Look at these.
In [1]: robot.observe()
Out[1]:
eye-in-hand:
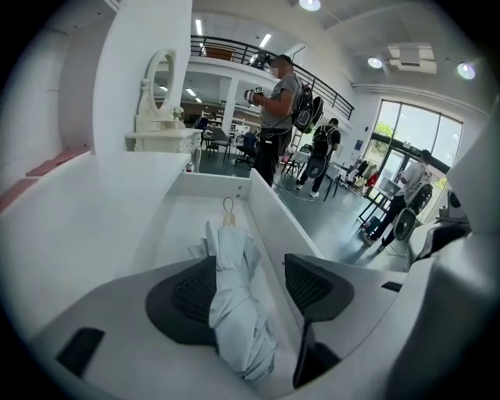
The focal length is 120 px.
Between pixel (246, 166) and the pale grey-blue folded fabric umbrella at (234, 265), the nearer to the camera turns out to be the pale grey-blue folded fabric umbrella at (234, 265).
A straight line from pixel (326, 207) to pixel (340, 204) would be 2.4 ft long.
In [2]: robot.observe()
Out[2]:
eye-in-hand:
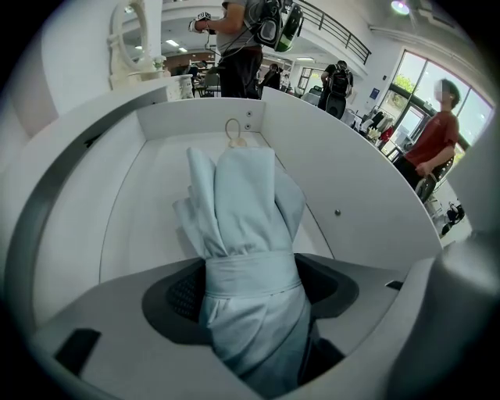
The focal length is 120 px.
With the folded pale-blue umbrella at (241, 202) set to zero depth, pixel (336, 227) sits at 0.1 ft.
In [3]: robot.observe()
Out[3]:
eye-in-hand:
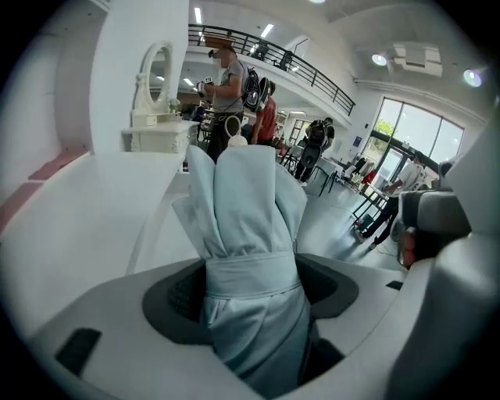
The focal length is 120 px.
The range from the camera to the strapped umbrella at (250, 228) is 0.3 ft.
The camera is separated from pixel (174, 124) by 2.9 ft.
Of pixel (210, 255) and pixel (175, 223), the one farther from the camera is pixel (175, 223).
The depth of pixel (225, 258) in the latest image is 0.3 ft.
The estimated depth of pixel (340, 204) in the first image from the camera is 8.1 ft.
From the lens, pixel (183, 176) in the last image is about 1.2 ft away.
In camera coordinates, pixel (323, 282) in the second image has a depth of 0.2 ft.
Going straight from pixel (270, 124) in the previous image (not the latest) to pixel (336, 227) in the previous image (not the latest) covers 0.8 ft.
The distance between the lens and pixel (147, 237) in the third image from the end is 0.6 ft.
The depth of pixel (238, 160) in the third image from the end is 9.6 ft.
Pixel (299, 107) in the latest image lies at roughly 13.9 ft from the camera.
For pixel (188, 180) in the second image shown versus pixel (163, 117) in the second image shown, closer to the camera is pixel (188, 180) in the second image shown.
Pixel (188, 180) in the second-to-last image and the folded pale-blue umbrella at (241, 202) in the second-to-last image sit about 0.4 ft from each other.
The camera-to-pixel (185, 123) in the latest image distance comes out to 3.3 ft.
